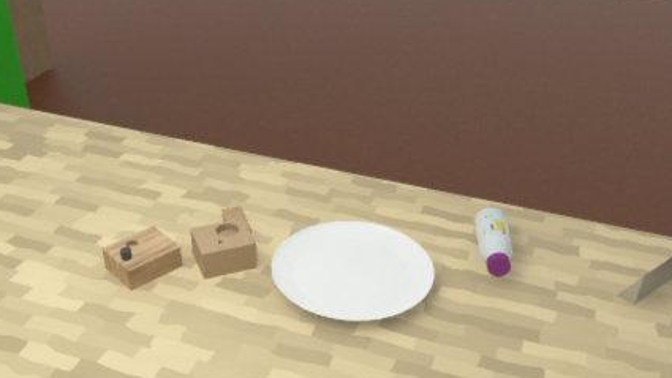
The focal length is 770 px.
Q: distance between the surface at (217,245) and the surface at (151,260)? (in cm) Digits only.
8.6
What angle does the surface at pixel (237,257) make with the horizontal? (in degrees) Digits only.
90
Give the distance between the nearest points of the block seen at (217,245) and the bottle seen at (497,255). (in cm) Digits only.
29.6
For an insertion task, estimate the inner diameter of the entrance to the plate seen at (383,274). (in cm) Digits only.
20.8
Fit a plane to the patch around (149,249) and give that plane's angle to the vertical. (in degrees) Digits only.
89
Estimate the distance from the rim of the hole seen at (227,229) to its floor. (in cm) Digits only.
1.1
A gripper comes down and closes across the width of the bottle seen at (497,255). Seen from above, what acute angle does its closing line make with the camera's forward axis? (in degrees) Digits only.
86
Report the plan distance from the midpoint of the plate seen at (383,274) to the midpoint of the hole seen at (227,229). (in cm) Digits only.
17.1
